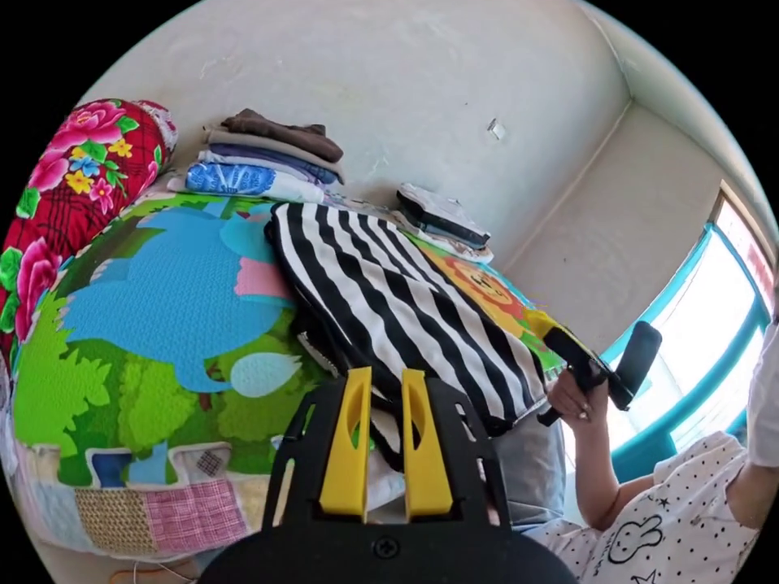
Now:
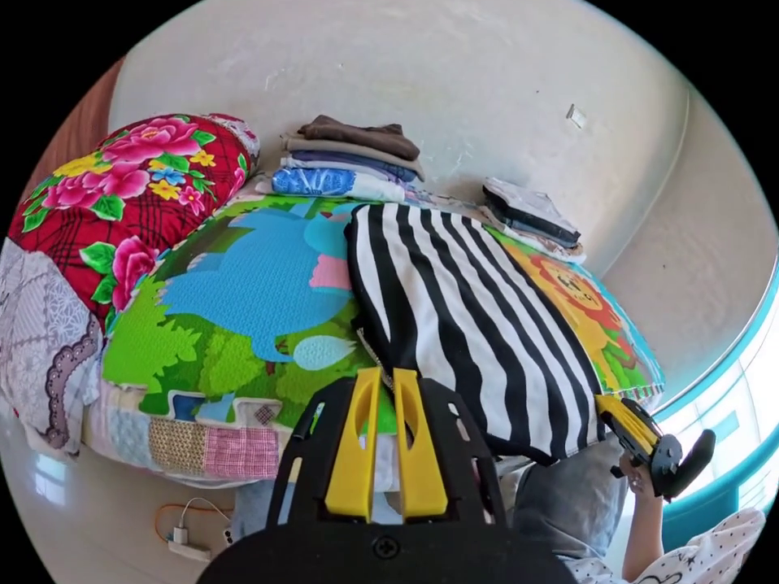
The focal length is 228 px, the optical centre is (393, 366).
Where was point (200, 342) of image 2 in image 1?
[111, 377]
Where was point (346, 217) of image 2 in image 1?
[265, 217]
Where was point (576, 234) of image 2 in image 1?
[486, 237]
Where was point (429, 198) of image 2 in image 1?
[343, 201]
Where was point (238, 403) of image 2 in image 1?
[174, 454]
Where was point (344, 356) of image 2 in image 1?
[291, 375]
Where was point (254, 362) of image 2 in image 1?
[184, 396]
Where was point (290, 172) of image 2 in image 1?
[207, 168]
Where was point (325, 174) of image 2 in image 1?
[244, 171]
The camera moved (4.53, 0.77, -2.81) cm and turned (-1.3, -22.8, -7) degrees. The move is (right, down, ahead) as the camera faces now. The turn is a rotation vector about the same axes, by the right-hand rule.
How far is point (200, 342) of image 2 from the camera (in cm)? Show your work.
Match in image 1: (111, 377)
Lens distortion: too large to triangulate
Estimated depth ~ 21.0 cm
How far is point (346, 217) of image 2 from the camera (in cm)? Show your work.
Match in image 1: (265, 217)
Lens distortion: too large to triangulate
Estimated depth ~ 48.9 cm
